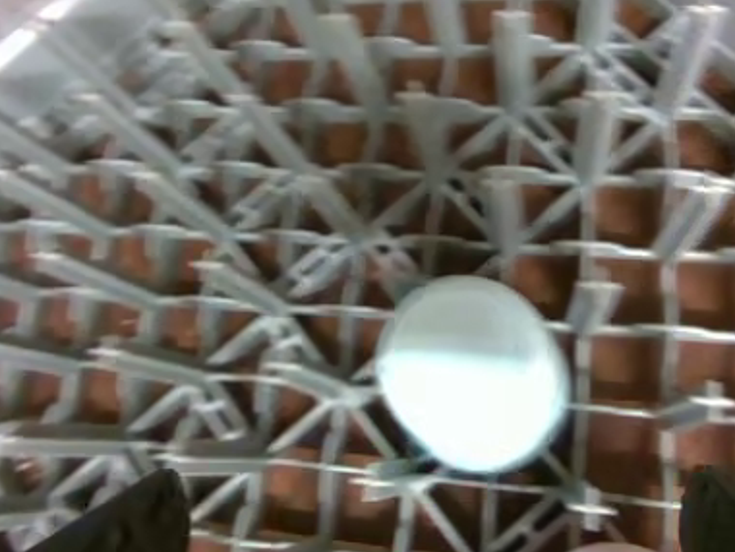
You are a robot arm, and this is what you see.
**From where the camera stands, is pixel (x=231, y=521) or pixel (x=113, y=322) closer?
1) pixel (x=113, y=322)
2) pixel (x=231, y=521)**
2

**If you stretched a string from pixel (x=283, y=115) straight to pixel (x=62, y=347), how long would it be?
1) 17.9 inches
2) 6.8 inches
3) 11.0 inches**
2

**What is the depth value of pixel (x=62, y=347)?
1) 28.3 inches
2) 6.5 inches
3) 58.9 inches
4) 13.6 inches**
4

**What distance separates pixel (x=358, y=388) from the camera?
1) 11.9 inches
2) 5.4 inches
3) 8.0 inches**
1

**Given 24 inches, is pixel (x=339, y=256) nearer the camera than that?
1) No
2) Yes**
2

**depth of pixel (x=254, y=543)
1) 7.1 inches
2) 11.8 inches**
2

